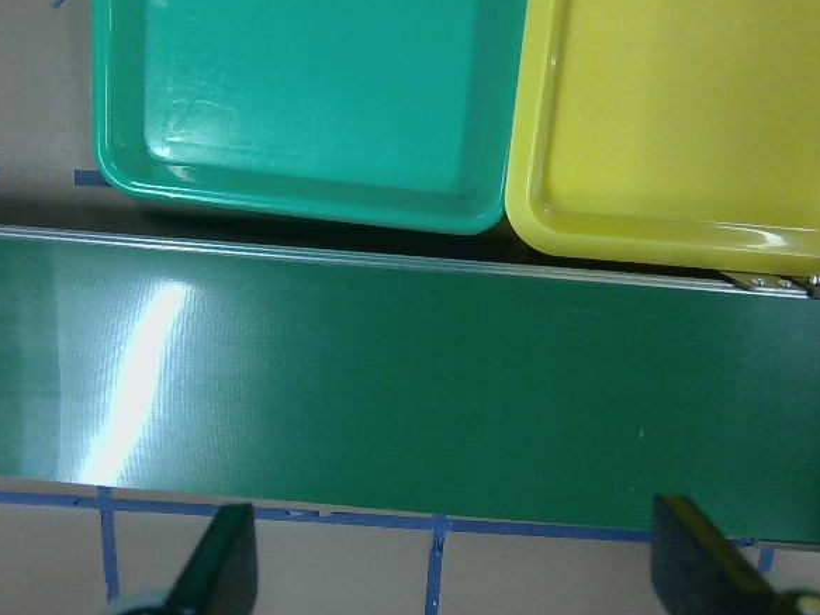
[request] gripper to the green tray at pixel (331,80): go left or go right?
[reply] left
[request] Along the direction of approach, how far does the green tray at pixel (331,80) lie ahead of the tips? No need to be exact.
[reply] 10in
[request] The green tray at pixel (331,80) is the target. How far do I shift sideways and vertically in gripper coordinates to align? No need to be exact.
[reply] left by 2in, up by 6in
